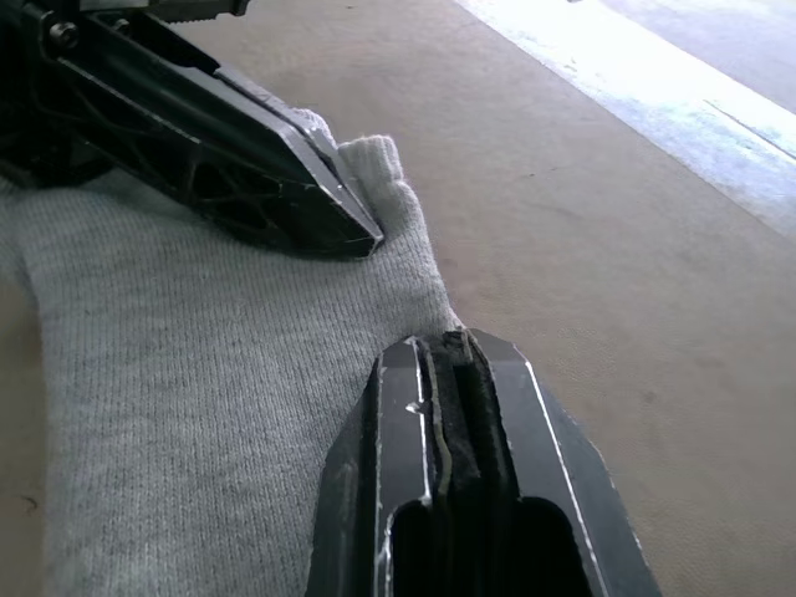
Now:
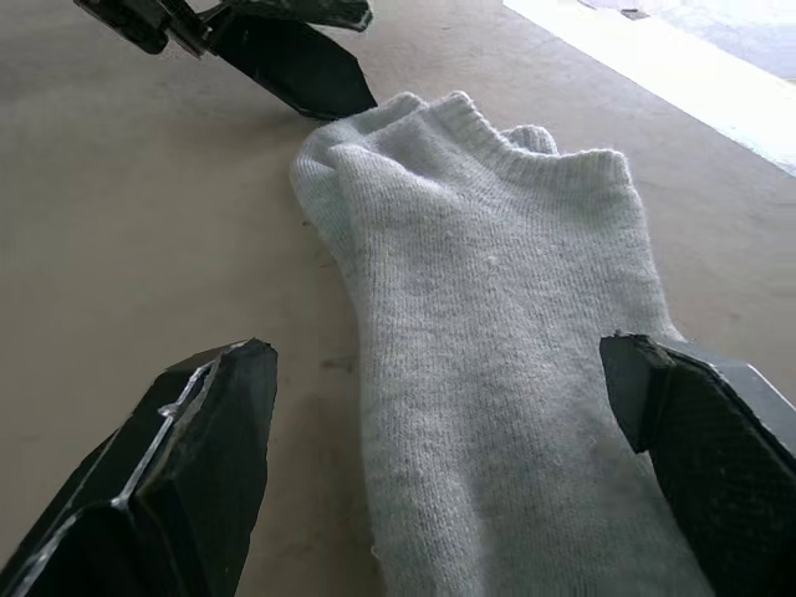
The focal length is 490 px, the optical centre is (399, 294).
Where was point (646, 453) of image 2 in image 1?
on the gripper
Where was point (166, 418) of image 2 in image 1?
on the gripper
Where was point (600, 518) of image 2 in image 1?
out of view
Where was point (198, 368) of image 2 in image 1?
on the gripper
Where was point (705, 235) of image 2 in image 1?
[624, 282]
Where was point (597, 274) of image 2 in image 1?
moved
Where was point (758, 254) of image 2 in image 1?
[684, 307]
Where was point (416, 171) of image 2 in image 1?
hidden
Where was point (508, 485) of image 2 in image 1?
out of view
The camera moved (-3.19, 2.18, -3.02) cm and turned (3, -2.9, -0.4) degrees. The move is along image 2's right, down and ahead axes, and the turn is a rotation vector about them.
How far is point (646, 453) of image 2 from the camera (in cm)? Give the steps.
Match in image 1: it moves with the camera, so can't triangulate
Depth ~ 9.7 cm
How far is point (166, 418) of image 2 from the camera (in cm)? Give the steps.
Match in image 1: it moves with the camera, so can't triangulate
Depth ~ 6.6 cm
